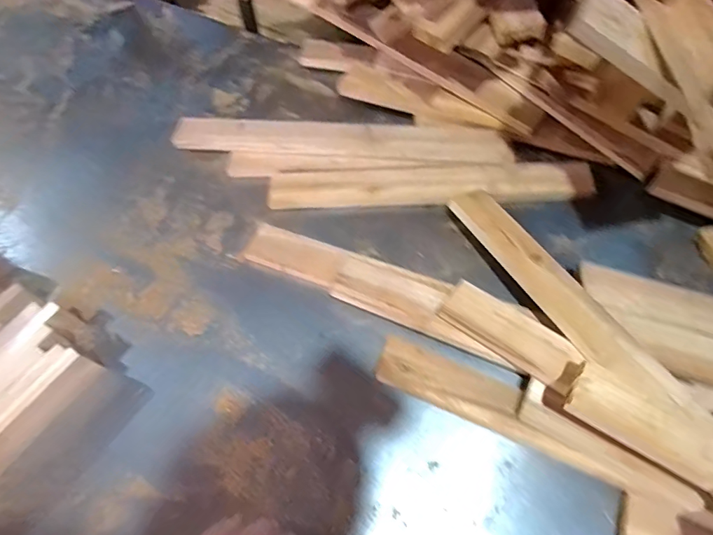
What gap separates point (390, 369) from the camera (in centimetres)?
54.7

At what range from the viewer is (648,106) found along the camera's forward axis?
26.55 inches

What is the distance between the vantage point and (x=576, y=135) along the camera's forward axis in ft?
2.288

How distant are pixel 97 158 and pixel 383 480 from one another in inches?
29.13

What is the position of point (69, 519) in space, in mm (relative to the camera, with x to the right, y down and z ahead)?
(-336, 295, 509)

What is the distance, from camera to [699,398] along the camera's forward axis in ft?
1.707

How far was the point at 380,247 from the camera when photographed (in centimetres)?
68.3

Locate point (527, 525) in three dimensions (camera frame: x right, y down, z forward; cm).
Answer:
(19.3, 29.2, 49.1)

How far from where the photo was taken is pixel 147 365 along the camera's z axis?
58.6cm

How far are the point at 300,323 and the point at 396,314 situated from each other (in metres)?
0.135

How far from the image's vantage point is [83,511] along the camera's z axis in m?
0.512

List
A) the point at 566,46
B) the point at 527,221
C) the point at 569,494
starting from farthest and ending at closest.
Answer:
the point at 527,221, the point at 566,46, the point at 569,494

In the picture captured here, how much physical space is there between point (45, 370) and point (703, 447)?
717mm

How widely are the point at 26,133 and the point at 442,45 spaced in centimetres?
78.2

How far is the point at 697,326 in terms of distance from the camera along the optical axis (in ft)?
1.780

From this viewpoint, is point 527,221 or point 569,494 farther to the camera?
point 527,221

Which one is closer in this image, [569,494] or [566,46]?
[569,494]

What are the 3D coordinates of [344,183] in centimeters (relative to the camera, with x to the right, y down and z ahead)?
(-1.9, -13.6, 70.7)

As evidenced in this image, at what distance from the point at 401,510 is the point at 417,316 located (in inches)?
9.03

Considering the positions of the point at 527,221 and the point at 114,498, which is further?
the point at 527,221

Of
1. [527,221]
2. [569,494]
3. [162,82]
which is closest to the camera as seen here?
[569,494]

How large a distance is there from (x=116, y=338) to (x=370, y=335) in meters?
0.355

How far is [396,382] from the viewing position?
54.2cm
